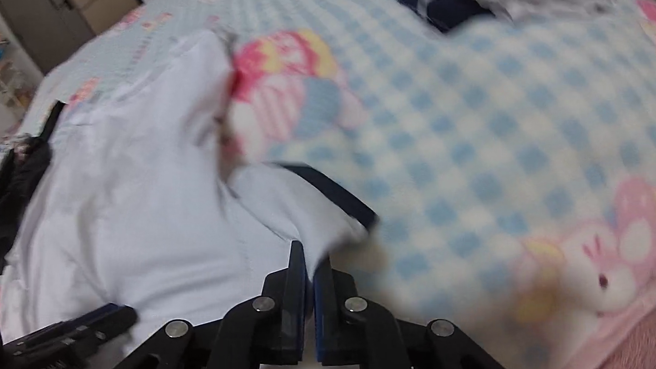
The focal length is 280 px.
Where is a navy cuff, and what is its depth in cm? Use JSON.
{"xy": [335, 195], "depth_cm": 15.3}
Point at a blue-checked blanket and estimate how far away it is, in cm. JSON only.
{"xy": [466, 136], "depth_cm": 15.0}
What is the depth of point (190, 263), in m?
0.163
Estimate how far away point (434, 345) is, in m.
0.060
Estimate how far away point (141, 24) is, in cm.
76.4
